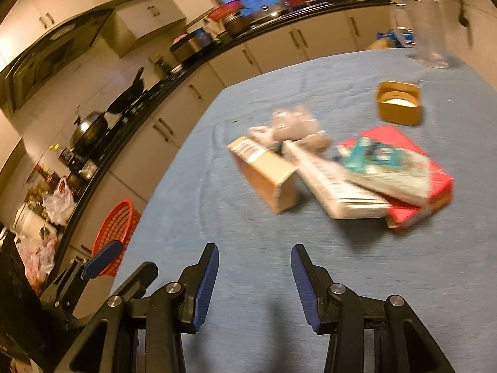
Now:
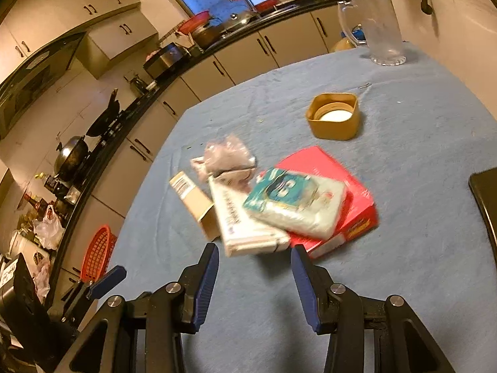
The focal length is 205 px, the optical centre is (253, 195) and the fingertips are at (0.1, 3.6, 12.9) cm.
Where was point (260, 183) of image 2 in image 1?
[353, 148]
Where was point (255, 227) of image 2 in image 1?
[355, 190]
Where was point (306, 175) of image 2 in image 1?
[398, 146]
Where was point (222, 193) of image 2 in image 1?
[306, 156]
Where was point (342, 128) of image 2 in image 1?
[410, 113]
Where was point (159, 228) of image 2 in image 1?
[203, 203]
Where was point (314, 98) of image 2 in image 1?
[380, 84]
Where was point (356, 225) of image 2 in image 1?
[440, 198]
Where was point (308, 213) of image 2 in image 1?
[410, 178]
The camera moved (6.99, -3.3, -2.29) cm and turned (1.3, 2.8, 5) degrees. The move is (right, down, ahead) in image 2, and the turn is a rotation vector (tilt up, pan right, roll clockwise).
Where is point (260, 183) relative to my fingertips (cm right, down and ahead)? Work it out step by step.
In image 1: (353, 148)
Lens distortion: too large to triangulate
Depth ≈ 18.5 cm
Right of the camera = (x - centre x) × depth / focal length = (260 - 253) × 18.5 / 205 = 0.6 cm
Down from the camera = (y - centre y) × depth / focal length = (183 - 195) × 18.5 / 205 = -1.1 cm
From the fingertips = (right, down, depth) - fingertips = (0.6, -1.1, 18.5) - (0.1, 3.6, 12.9) = (0.5, -4.7, 5.6) cm
Between the fingers? no
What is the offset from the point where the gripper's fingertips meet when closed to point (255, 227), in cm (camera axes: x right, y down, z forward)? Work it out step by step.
In image 1: (355, 190)
Lens distortion: too large to triangulate
Depth ≈ 16.6 cm
Right of the camera = (x - centre x) × depth / focal length = (255 - 253) × 16.6 / 205 = 0.2 cm
Down from the camera = (y - centre y) × depth / focal length = (227 - 195) × 16.6 / 205 = 2.6 cm
From the fingertips = (right, down, depth) - fingertips = (0.2, 2.6, 16.6) - (0.1, 3.6, 12.9) = (0.1, -1.0, 3.7) cm
Between the fingers? no
